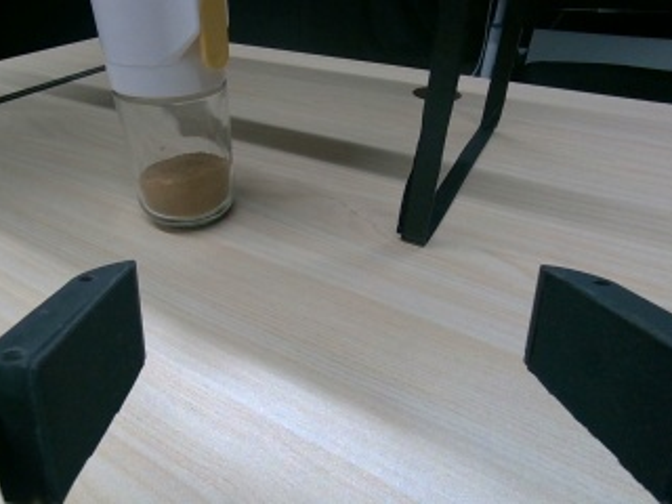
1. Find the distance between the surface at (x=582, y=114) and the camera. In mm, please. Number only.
549
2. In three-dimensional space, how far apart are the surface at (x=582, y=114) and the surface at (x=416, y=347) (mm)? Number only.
433
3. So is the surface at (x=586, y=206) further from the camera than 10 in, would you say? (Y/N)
Y
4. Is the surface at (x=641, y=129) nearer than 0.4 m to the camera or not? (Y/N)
N
